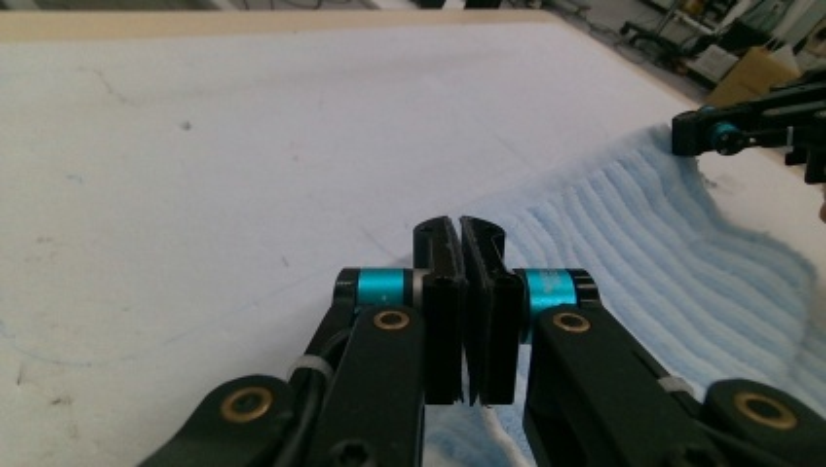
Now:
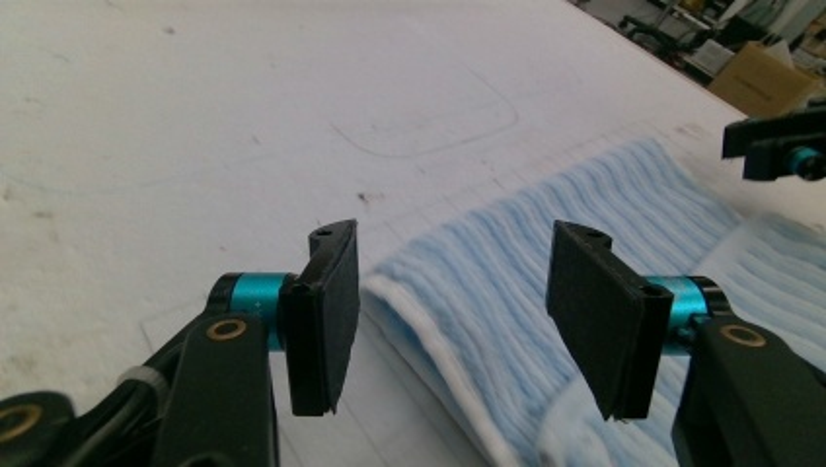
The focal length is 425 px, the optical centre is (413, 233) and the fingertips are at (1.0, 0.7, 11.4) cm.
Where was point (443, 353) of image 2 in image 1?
out of view
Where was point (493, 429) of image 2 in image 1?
out of view
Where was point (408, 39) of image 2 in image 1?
[427, 101]
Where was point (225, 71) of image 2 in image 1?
[246, 171]
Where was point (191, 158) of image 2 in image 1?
[218, 296]
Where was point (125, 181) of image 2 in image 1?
[149, 339]
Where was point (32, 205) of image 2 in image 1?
[48, 388]
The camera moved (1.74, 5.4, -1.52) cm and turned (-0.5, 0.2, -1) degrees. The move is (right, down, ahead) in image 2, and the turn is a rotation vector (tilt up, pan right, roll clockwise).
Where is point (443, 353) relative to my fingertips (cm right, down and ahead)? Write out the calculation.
In image 1: out of view, so can't triangulate
Depth: about 14.0 cm
Right of the camera = (x - centre x) * depth / focal length = (443 - 413) * 14.0 / 425 = 1.0 cm
Down from the camera = (y - centre y) * depth / focal length = (353 - 233) * 14.0 / 425 = 4.0 cm
From the fingertips = (right, down, depth) - fingertips = (1.0, 4.0, 14.0) - (1.0, 0.7, 11.4) = (0.0, 3.3, 2.6) cm
Would the fingertips close on that exact spot? no
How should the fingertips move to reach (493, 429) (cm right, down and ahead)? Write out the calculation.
In image 1: out of view, so can't triangulate
Depth: about 12.1 cm
Right of the camera = (x - centre x) * depth / focal length = (493 - 413) * 12.1 / 425 = 2.3 cm
Down from the camera = (y - centre y) * depth / focal length = (429 - 233) * 12.1 / 425 = 5.6 cm
From the fingertips = (right, down, depth) - fingertips = (2.3, 5.6, 12.1) - (1.0, 0.7, 11.4) = (1.3, 4.9, 0.7) cm
Would the fingertips close on that exact spot? no
